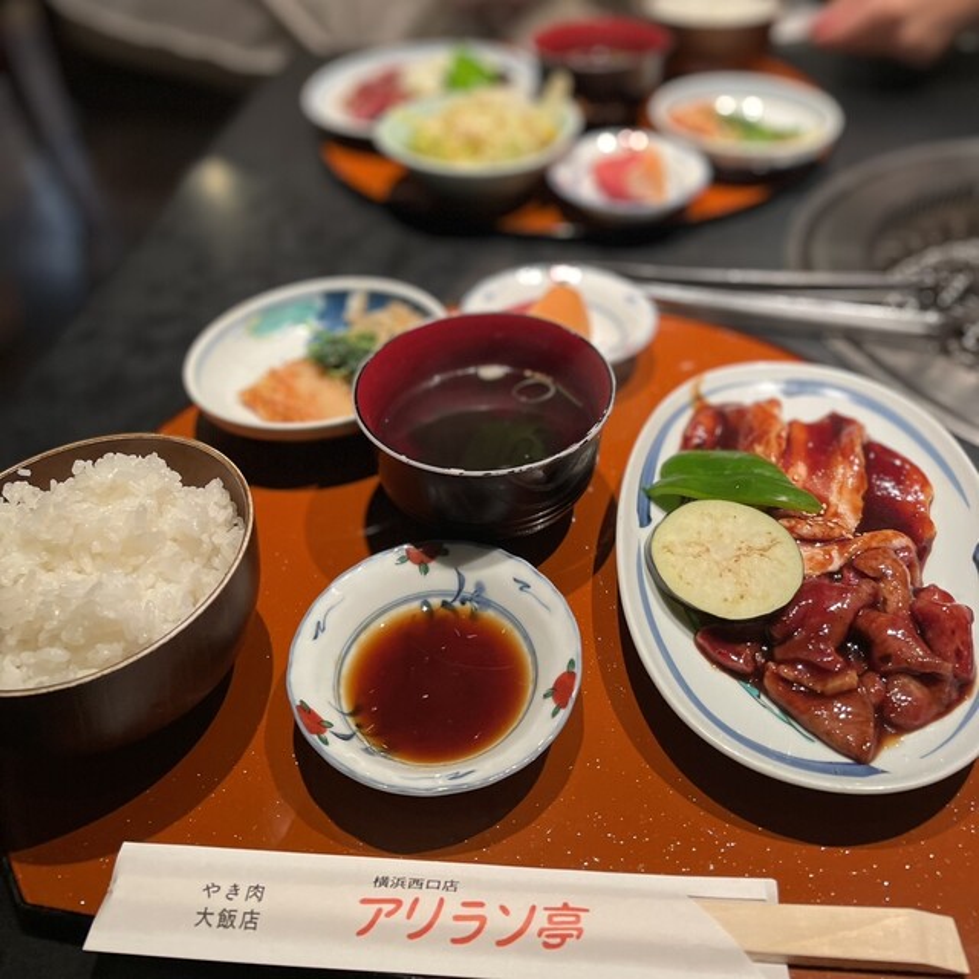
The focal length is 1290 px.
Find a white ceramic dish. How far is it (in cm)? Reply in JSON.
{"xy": [435, 588], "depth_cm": 51.8}
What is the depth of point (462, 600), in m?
0.52
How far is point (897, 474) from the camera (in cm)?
55.1
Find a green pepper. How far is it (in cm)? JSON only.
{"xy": [727, 481], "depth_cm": 53.0}
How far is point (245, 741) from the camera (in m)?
0.49
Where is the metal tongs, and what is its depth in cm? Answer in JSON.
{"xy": [802, 299], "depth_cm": 71.6}
